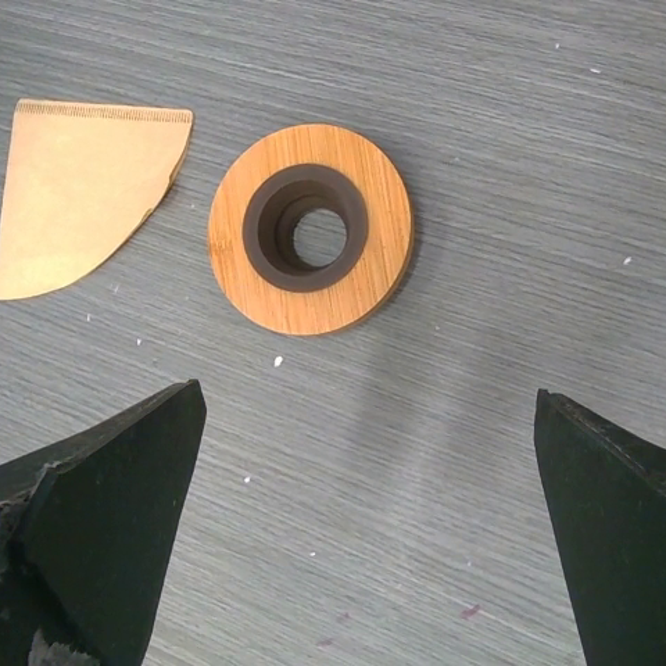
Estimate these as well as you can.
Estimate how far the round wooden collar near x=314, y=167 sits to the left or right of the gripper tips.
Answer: I'd say 0.027 meters to the left.
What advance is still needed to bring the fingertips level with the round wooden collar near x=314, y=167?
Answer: Still 0.156 meters.
